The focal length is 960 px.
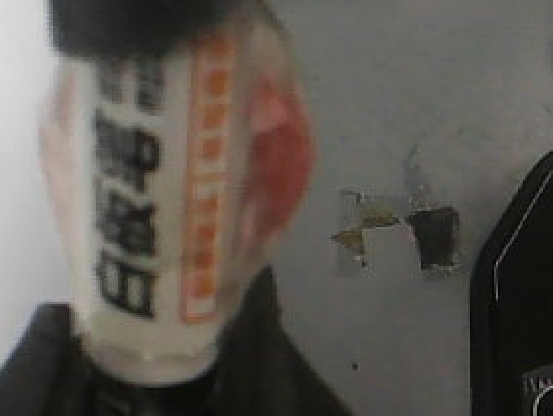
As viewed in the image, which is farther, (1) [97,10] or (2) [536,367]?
(2) [536,367]

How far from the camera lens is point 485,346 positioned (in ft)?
3.290

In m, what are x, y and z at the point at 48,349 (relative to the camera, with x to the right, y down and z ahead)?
(-0.025, 0.016, 0.105)

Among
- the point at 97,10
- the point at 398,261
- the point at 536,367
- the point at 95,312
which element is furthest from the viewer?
the point at 398,261

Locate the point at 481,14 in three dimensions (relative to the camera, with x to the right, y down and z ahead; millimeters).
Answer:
(233, -222, 1140)

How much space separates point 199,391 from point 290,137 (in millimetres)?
28

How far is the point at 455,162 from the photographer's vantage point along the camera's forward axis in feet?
3.621

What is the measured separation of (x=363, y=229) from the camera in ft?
3.614

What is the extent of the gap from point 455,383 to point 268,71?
39.20 inches

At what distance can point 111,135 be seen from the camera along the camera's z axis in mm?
82

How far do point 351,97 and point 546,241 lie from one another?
302mm

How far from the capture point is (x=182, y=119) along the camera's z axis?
81 millimetres

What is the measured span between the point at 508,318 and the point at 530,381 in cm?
6.7

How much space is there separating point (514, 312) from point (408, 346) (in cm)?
14.6

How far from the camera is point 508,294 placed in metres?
0.967

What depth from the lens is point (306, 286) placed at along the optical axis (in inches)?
43.18

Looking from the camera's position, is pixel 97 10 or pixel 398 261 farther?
pixel 398 261

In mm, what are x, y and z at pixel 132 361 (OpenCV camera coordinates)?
(-15, 16, 98)

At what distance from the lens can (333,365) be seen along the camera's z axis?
1073 mm

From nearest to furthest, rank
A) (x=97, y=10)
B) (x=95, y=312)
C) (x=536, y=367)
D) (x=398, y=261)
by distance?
1. (x=97, y=10)
2. (x=95, y=312)
3. (x=536, y=367)
4. (x=398, y=261)

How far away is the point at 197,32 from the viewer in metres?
0.076

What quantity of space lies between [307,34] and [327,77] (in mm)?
62

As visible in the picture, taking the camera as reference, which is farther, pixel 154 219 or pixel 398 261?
pixel 398 261
